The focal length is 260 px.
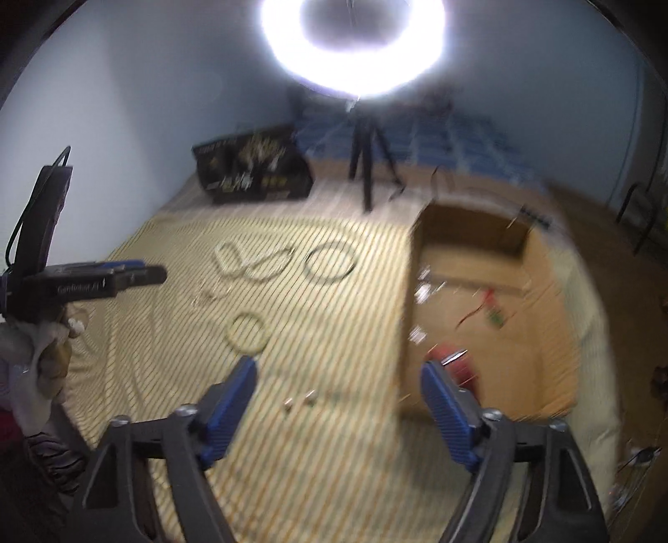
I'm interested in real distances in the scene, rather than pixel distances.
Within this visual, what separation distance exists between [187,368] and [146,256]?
0.300 metres

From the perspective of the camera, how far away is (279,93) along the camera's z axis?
35.03 inches

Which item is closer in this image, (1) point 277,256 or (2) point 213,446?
(2) point 213,446

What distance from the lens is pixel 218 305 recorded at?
1.055 ft

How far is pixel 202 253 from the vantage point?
1.304 ft

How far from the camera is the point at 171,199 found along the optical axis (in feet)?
1.895

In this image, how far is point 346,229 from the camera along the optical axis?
0.383 meters

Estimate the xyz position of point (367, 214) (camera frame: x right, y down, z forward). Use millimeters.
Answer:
(53, -126, 414)

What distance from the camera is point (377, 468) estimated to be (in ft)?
0.597

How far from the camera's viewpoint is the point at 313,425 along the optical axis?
215 mm

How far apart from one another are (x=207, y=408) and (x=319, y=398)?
0.174 metres

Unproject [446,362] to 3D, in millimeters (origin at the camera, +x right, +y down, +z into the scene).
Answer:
(85, 55, 179)

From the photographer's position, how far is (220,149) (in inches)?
16.29

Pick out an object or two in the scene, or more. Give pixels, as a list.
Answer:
- red band [456,363]

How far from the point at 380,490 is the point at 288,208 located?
1.472 feet

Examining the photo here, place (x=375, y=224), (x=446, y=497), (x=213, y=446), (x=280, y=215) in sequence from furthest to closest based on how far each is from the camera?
1. (x=280, y=215)
2. (x=375, y=224)
3. (x=446, y=497)
4. (x=213, y=446)

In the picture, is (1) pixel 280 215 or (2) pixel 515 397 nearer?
(2) pixel 515 397

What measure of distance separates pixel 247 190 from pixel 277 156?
100 millimetres
